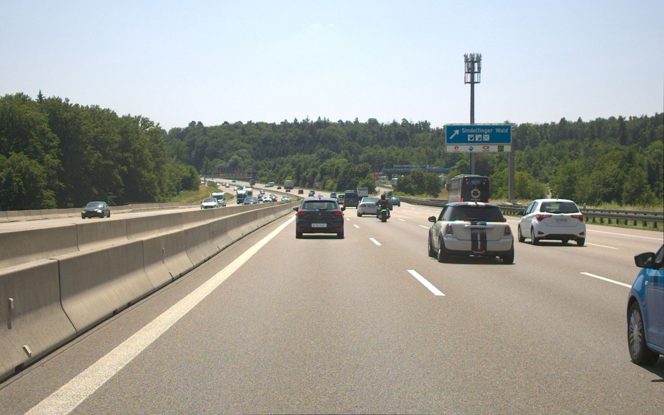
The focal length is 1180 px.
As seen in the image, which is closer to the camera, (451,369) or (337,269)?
(451,369)

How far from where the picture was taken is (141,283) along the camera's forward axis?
16967mm

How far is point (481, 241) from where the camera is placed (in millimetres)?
25160

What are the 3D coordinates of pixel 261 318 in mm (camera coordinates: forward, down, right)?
(14668, 1418, -839)

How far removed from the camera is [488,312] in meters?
15.6

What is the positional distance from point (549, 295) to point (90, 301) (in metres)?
7.95

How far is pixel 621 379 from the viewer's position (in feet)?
33.0

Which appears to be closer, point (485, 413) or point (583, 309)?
point (485, 413)

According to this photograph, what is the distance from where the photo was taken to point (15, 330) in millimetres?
10142

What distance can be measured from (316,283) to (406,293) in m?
2.39

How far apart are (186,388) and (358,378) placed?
1512mm

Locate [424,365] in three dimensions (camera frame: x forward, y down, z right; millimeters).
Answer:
(10732, 1455, 861)

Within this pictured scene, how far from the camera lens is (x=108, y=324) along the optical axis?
538 inches

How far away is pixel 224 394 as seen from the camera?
9.10 metres

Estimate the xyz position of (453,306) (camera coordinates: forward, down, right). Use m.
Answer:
(16.32, 1.42, 1.71)

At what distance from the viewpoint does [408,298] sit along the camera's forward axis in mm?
17537

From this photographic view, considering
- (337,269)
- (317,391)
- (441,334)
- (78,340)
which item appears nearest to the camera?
(317,391)

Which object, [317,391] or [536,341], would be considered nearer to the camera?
[317,391]

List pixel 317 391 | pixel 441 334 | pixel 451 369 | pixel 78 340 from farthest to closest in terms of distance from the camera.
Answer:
1. pixel 441 334
2. pixel 78 340
3. pixel 451 369
4. pixel 317 391

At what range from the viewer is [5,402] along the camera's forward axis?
8586mm

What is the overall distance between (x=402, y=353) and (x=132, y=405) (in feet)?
11.9

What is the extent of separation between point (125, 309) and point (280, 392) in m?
5.97

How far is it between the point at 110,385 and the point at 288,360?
6.77ft
